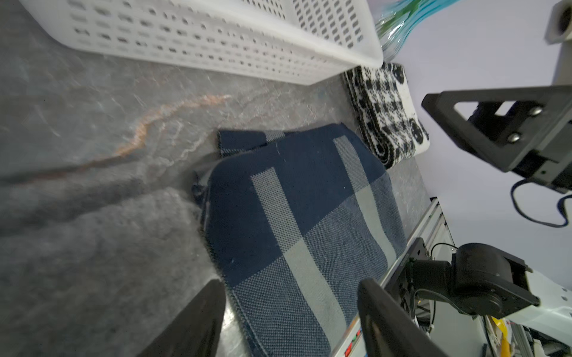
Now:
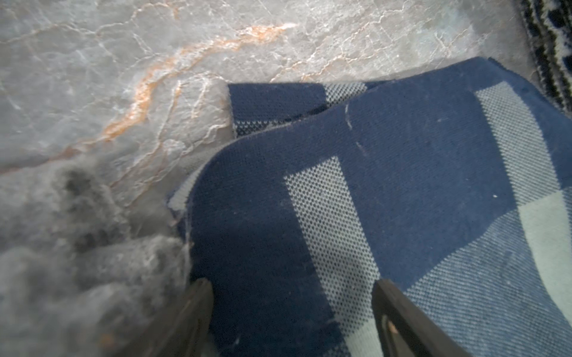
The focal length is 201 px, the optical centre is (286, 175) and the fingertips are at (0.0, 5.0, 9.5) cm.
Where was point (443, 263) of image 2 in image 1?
[324, 218]
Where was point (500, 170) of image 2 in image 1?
[345, 176]
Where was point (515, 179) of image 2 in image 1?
[352, 180]
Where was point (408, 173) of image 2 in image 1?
[306, 176]
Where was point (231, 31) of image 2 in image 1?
[194, 97]
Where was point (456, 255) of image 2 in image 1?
[329, 215]
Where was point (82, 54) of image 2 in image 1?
[101, 104]
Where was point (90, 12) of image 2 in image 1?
[105, 80]
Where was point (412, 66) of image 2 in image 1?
[296, 122]
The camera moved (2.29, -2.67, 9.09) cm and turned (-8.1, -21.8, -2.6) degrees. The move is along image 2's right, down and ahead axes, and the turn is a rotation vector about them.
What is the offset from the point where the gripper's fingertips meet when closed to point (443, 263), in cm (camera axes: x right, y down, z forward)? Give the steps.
In image 1: (324, 218)
Lens distortion: small
With the camera's turn undone = (324, 218) rotated by (8.1, 21.8, 2.6) degrees = (410, 197)
Disparity in y = 197 - 263 = -66 px
Pixels from centre = 197 - 175 = 22 px
Depth = (focal length * move down - pixels from centre * move ahead) / disparity = (201 * (-2.67) - 22 * 9.09) / (-66) = (-536.67 - 199.98) / (-66) = -736.65 / (-66) = 11.2 cm
Right of the camera: about 8.8 cm
Down from the camera: about 4.6 cm
Offset = (right, down, depth) - fingertips = (8.8, 4.6, 11.2) - (0.0, 5.0, 9.5) = (8.8, -0.4, 1.7) cm
Between the fingers? no
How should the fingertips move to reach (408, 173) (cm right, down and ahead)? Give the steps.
In image 1: (306, 176)
Lens distortion: small
With the camera's turn undone = (306, 176) rotated by (8.1, 21.8, 2.6) degrees = (392, 148)
Disparity in y = 148 - 173 = -25 px
Pixels from centre = 148 - 175 = -27 px
Depth = (focal length * move down - pixels from centre * move ahead) / disparity = (201 * (-2.67) - (-27) * 9.09) / (-25) = (-536.67 - (-245.43)) / (-25) = -291.24 / (-25) = 11.6 cm
Right of the camera = (x - centre x) * depth / focal length = (408 - 286) * 11.6 / 201 = 7.0 cm
Down from the camera = (y - centre y) * depth / focal length = (173 - 175) * 11.6 / 201 = -0.1 cm
Offset = (right, down, depth) - fingertips = (7.0, -0.1, 11.6) - (0.0, 5.0, 9.5) = (7.0, -5.1, 2.1) cm
Between the fingers? no
